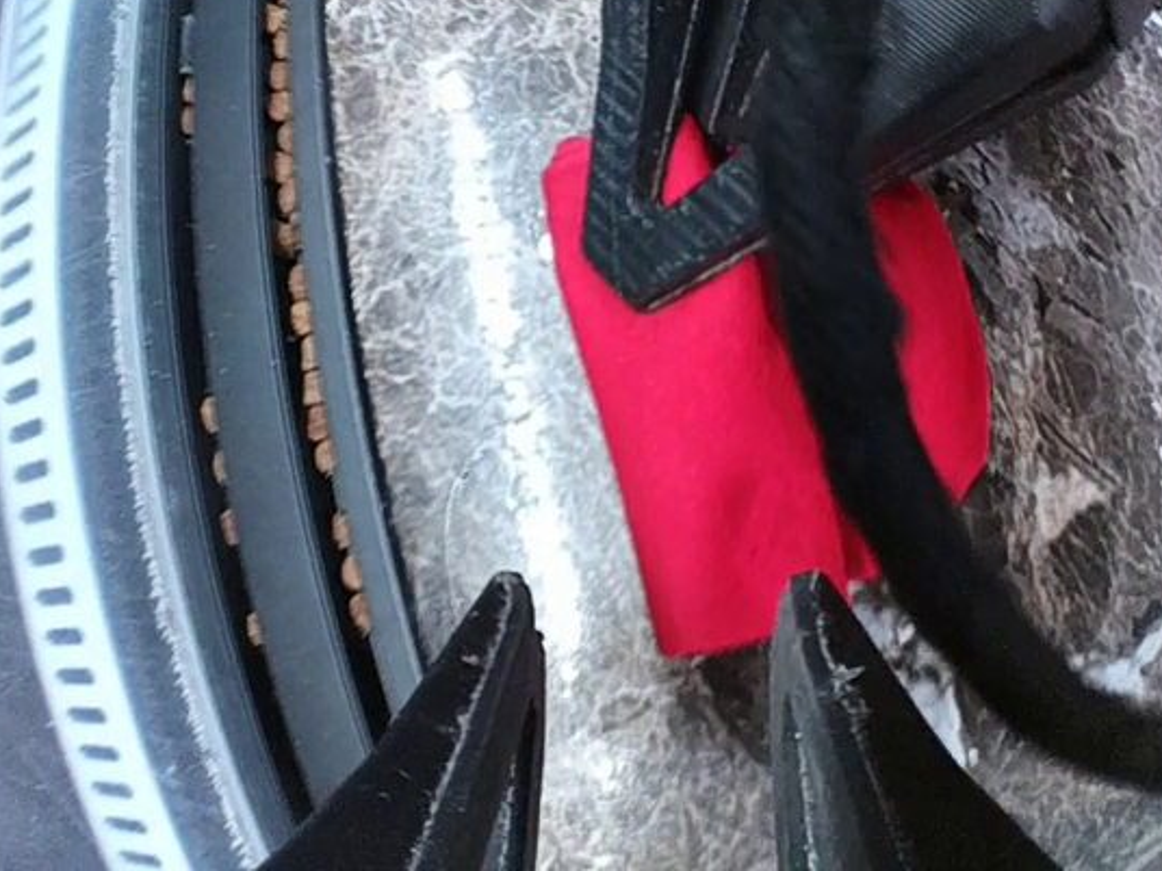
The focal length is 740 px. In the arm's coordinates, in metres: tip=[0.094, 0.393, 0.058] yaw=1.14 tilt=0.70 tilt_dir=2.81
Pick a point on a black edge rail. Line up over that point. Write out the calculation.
Black edge rail: pixel (319, 211)
Going straight down, the gripper lands at: (674, 581)
Gap right in the picture ~ -0.076 m
Gap up in the picture ~ 0.064 m
Picture right, in the arm's axes = (cos(yaw), sin(yaw)) = (cos(1.14), sin(1.14)) = (0.418, 0.909)
Picture up, in the arm's axes = (-sin(yaw), cos(yaw)) = (-0.909, 0.418)
Move = gap right * picture right + gap up * picture up = -0.076 * (0.418, 0.909) + 0.064 * (-0.909, 0.418) = (-0.090, -0.042) m
New position = tip + move = (0.094, 0.393) + (-0.090, -0.042) = (0.004, 0.351) m
Length of the move = sqrt((-0.090)**2 + (-0.042)**2) = 0.099 m
Lined up before moving (within 0.02 m)? 0.099 >= 0.02, so no
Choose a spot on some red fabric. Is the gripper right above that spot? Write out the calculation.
Red fabric: pixel (733, 514)
Going straight down, the gripper lands at: (674, 581)
Gap right in the picture ~ 0.008 m
Gap up in the picture ~ 0.009 m
Picture right, in the arm's axes = (cos(yaw), sin(yaw)) = (cos(1.14), sin(1.14)) = (0.418, 0.909)
Picture up, in the arm's axes = (-sin(yaw), cos(yaw)) = (-0.909, 0.418)
Move = gap right * picture right + gap up * picture up = 0.008 * (0.418, 0.909) + 0.009 * (-0.909, 0.418) = (-0.005, 0.011) m
New position = tip + move = (0.094, 0.393) + (-0.005, 0.011) = (0.089, 0.404) m
Length of the move = sqrt((-0.005)**2 + 0.011**2) = 0.012 m
Lined up (within 0.02 m)? 0.012 < 0.02, so yes
